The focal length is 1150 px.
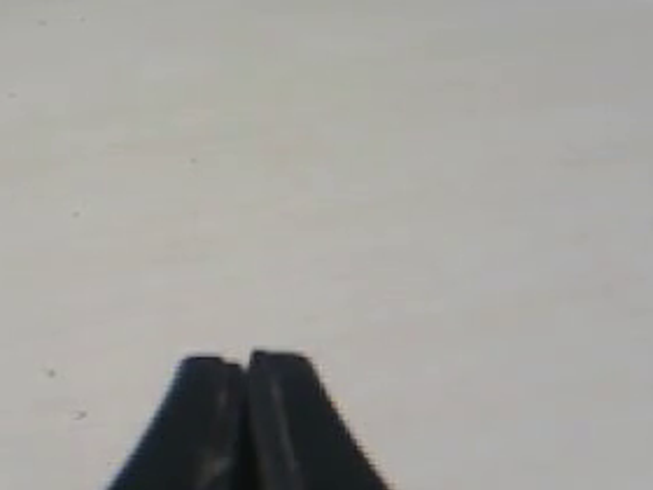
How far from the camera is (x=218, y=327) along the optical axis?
0.408m

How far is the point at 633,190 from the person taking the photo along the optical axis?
0.470 meters

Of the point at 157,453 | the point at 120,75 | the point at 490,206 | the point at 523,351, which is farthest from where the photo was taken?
the point at 120,75

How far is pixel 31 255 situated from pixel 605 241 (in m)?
0.218

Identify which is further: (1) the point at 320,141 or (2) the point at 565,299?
(1) the point at 320,141

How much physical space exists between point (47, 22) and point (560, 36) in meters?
0.263

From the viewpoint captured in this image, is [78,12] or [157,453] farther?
[78,12]

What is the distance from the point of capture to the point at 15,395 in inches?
15.06

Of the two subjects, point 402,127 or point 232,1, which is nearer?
point 402,127

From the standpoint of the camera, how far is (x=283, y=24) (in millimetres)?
585

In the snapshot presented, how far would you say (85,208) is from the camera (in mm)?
462

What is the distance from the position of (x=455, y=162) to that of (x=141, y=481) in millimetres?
406

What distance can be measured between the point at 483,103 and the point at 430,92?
2.5 cm

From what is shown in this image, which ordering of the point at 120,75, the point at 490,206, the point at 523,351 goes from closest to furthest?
the point at 523,351 → the point at 490,206 → the point at 120,75

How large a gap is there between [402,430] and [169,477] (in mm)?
286

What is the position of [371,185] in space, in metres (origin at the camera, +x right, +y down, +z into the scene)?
(0.019, -0.025, 0.475)

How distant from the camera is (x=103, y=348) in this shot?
0.399 meters

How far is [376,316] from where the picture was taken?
413 mm

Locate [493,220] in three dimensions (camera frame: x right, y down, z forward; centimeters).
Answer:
(6.5, -1.0, 45.6)

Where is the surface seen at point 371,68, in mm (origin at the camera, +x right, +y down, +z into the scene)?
(22, -84, 548)

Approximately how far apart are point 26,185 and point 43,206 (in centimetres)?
1.8

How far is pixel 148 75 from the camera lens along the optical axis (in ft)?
1.784

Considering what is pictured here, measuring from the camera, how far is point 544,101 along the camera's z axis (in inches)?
20.64
